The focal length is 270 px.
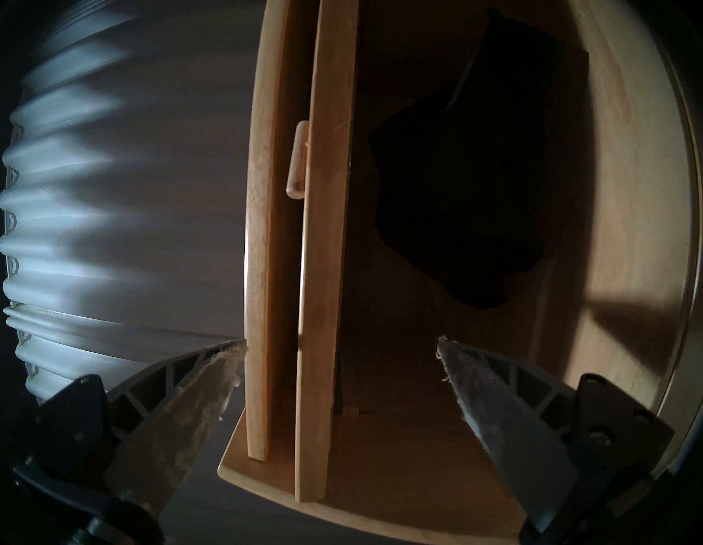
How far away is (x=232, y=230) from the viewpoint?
0.926 meters

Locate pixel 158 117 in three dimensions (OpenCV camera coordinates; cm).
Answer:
(-69.3, -56.4, 85.1)

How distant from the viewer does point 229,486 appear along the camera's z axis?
41.79 inches

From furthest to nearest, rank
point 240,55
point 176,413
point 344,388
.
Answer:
1. point 240,55
2. point 344,388
3. point 176,413

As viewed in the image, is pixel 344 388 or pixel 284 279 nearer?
pixel 284 279

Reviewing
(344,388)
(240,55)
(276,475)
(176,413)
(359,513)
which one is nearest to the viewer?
(176,413)

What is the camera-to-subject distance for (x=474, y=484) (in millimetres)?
154

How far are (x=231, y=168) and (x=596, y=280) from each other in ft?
3.264

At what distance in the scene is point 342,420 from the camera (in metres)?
0.215

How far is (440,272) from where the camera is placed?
0.223m

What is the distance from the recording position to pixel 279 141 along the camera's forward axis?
0.473 ft

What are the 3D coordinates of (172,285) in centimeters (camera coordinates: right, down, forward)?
(-66.4, 5.6, 96.0)

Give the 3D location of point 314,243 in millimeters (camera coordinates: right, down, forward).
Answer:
(-14, -12, 118)

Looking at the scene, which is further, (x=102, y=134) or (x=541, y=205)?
(x=102, y=134)

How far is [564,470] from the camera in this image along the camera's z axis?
44 mm

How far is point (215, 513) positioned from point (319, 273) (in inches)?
66.28

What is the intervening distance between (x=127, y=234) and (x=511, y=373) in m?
1.258

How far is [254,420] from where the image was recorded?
161 millimetres

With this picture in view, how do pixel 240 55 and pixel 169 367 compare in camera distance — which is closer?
pixel 169 367

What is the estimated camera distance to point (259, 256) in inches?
5.76

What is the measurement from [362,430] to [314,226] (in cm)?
17.5

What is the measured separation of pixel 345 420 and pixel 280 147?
21.0 centimetres

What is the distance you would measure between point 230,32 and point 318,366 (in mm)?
1196
